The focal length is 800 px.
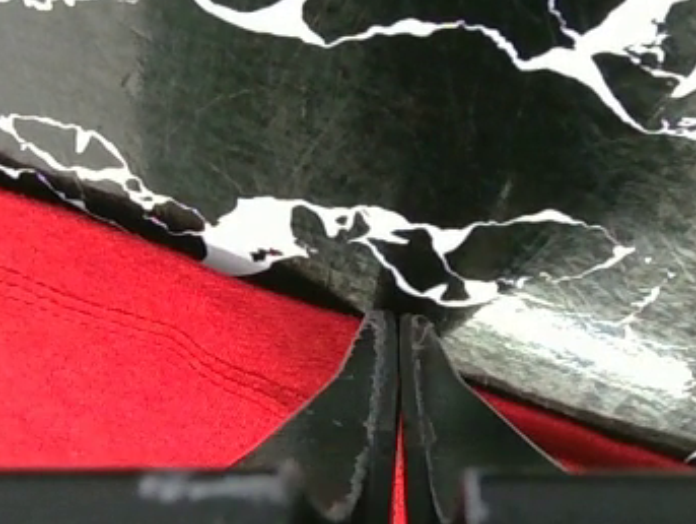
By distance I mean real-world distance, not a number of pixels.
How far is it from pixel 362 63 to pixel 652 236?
0.053 m

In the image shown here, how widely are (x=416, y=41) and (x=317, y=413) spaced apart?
55 mm

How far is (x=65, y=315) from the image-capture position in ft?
0.559

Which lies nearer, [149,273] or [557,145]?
[557,145]

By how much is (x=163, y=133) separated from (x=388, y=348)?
54mm

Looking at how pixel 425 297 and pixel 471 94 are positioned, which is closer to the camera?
pixel 471 94

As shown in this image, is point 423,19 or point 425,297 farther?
point 425,297

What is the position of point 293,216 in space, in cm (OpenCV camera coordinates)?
(-1.0, -0.8, 14.3)

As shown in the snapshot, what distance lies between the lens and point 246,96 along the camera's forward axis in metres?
0.130

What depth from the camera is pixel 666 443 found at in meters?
0.150

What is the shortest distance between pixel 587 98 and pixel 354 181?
0.041m

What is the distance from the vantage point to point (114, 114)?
141 millimetres

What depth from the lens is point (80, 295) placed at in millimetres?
166

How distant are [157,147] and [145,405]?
6.8 centimetres

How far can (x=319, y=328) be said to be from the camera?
15.6cm

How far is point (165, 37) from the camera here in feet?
0.419

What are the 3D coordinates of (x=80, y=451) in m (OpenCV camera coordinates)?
(-0.065, 0.046, 0.202)

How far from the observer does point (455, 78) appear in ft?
0.384

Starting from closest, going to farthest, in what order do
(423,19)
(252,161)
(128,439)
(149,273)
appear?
(423,19) < (252,161) < (149,273) < (128,439)

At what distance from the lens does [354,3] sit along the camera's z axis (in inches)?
4.51

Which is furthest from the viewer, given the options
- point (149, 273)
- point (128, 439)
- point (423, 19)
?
point (128, 439)

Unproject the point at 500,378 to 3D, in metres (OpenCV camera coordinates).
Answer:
(0.029, 0.022, 0.152)
